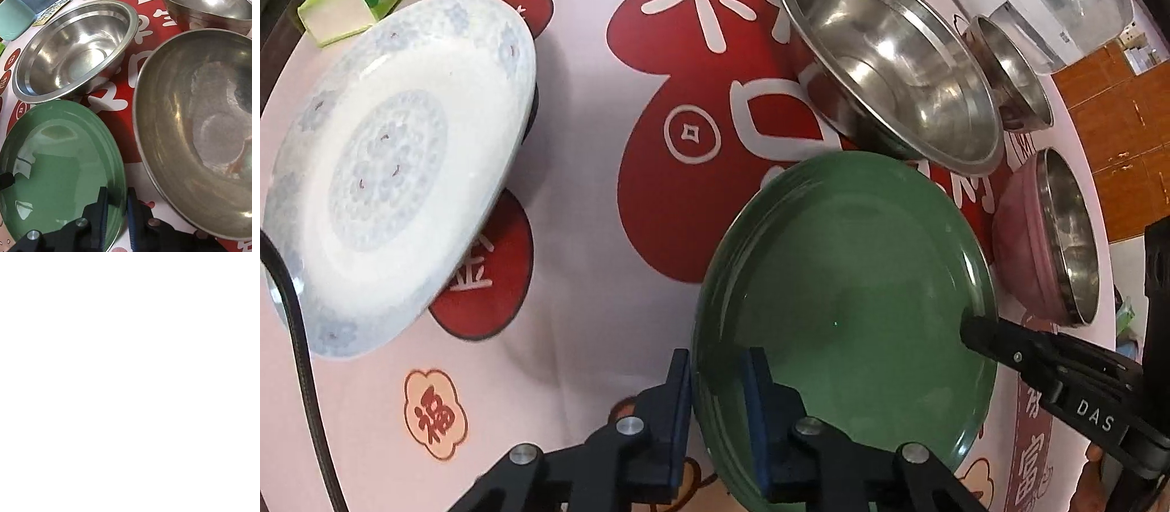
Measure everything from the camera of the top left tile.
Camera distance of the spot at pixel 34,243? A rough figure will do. ~2 inches
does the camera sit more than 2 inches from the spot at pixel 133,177 Yes
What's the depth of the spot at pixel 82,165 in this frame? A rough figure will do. ~5 inches
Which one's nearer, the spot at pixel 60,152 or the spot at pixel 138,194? The spot at pixel 138,194
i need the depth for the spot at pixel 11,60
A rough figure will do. ~10 inches
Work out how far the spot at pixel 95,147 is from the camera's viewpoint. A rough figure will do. ~5 inches
